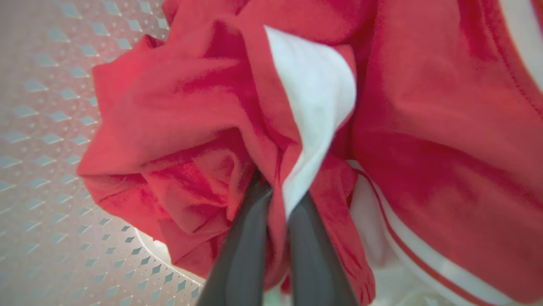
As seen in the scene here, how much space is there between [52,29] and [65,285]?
0.133 m

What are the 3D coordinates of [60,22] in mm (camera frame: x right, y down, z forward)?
(-90, -53, 82)

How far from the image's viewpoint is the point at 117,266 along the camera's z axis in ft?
0.459

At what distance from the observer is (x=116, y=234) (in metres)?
0.145

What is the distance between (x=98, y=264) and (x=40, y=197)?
0.194 feet

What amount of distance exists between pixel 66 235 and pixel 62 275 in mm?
22

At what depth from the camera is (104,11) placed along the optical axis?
0.312 ft

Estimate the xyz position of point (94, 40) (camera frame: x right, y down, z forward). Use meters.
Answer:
(-0.086, -0.052, 0.097)

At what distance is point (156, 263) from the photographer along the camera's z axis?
0.164m

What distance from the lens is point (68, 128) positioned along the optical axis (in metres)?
0.102

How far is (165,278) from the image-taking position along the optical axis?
159 mm

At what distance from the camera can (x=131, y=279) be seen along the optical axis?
14.3 cm

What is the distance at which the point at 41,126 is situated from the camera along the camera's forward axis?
91 millimetres

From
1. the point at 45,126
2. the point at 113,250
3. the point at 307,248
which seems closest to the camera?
the point at 307,248

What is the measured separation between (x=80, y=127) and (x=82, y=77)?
2.7 cm

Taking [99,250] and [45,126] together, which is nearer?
[45,126]

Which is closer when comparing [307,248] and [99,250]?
[307,248]

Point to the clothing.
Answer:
(191, 127)
